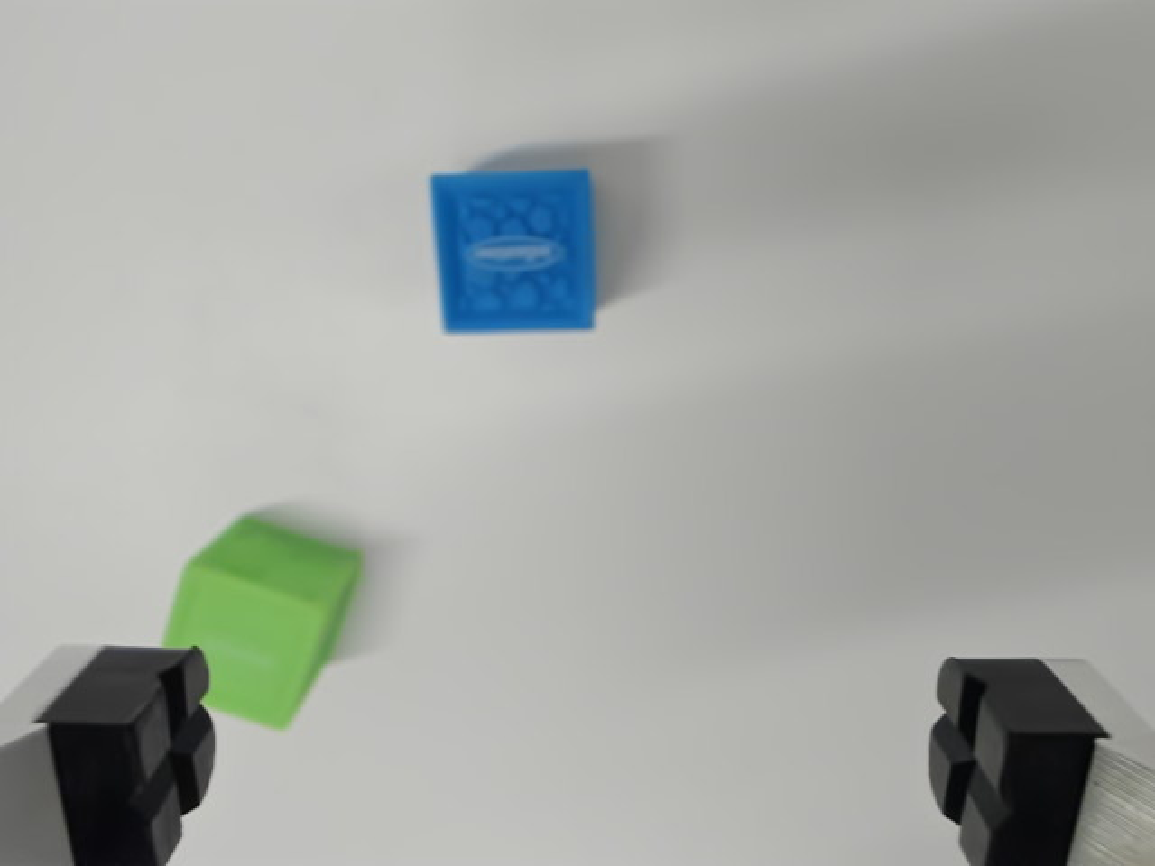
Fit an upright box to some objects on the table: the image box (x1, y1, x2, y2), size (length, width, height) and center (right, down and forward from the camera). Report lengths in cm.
- green block: [164, 518, 361, 727], [5.8, 5.8, 5.2], [-12.5, 7.5, 37.6] cm

